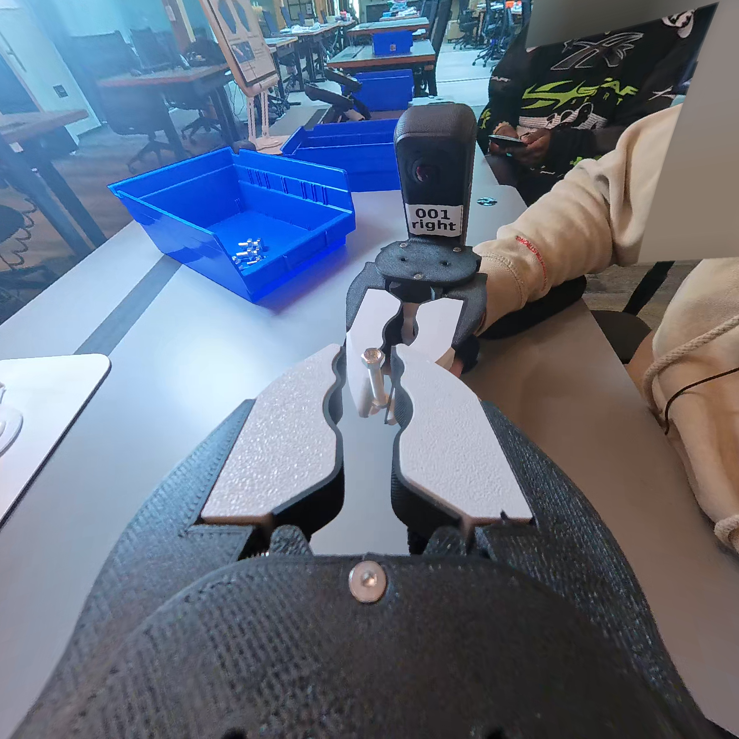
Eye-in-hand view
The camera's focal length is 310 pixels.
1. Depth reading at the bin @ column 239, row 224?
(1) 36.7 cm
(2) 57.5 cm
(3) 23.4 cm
(2)
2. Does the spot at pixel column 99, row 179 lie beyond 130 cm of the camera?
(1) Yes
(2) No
(1)
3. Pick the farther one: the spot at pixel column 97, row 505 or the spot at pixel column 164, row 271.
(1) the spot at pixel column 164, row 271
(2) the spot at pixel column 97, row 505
(1)
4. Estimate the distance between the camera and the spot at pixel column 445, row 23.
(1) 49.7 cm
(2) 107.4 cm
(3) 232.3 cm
(3)
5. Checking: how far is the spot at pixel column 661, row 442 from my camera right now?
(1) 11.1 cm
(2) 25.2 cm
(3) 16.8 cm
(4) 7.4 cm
(2)
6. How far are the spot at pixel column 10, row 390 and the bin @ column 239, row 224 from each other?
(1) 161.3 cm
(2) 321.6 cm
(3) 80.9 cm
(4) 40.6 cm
(4)
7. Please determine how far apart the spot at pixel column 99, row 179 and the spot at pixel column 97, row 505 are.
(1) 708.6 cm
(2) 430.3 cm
(2)
